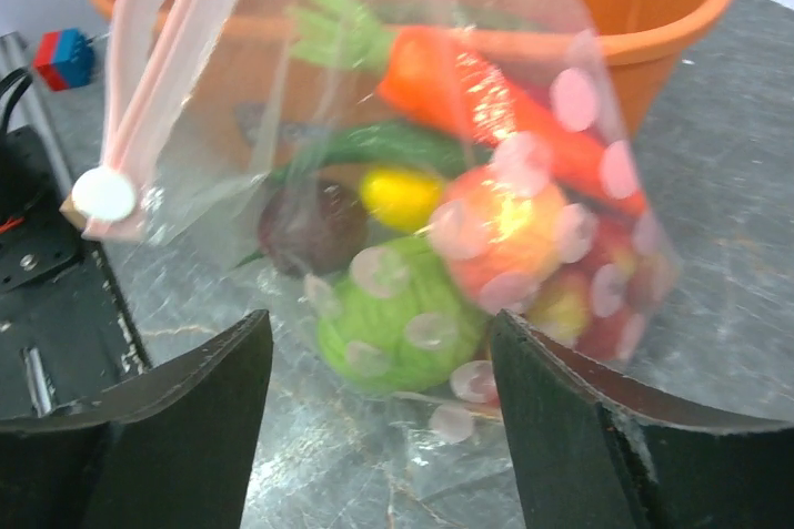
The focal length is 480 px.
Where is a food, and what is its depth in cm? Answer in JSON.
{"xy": [395, 324], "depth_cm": 22.6}
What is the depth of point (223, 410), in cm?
10.4
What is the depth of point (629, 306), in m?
0.246
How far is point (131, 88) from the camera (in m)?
0.157
